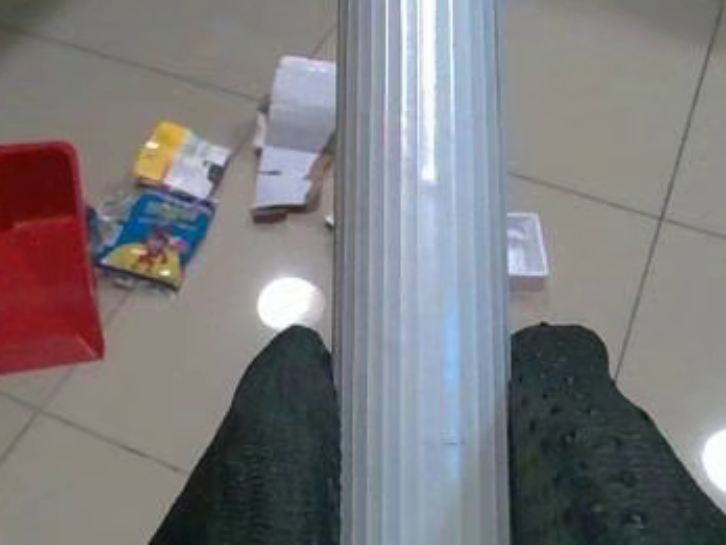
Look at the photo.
### Could you figure out which of the spot at (662, 226) and the spot at (128, 360) is farther away?
The spot at (662, 226).

### How long would a straight line from the spot at (453, 124) to the spot at (3, 533) be?
87.0 cm.

### What distance separates the spot at (453, 124) from the camera?
10.0 cm.

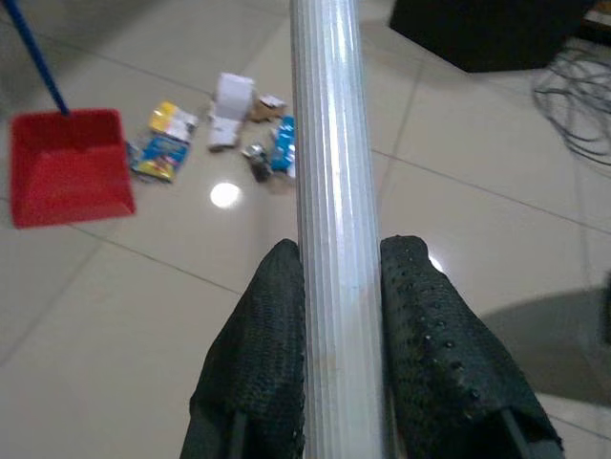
### Could you figure out which of the spot at (48, 315) and the spot at (569, 90) is farther away?
The spot at (569, 90).

### How long would a straight line from the spot at (350, 108) to the spot at (96, 210) be?
96.6 cm.

### What distance separates the spot at (301, 107) from the camera?
11.0 cm.

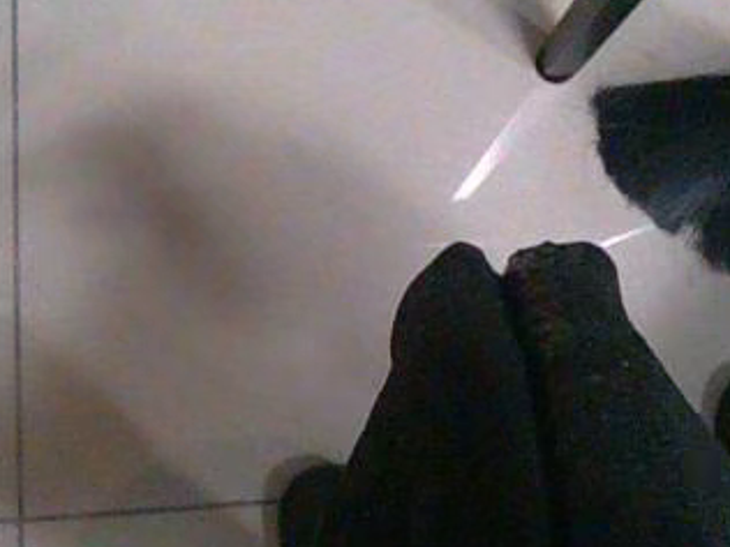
### How long would a straight line from the spot at (520, 51) to the spot at (172, 215) be?
25.7 cm.

### What distance separates the spot at (172, 215) from the camera?
62.1 cm.

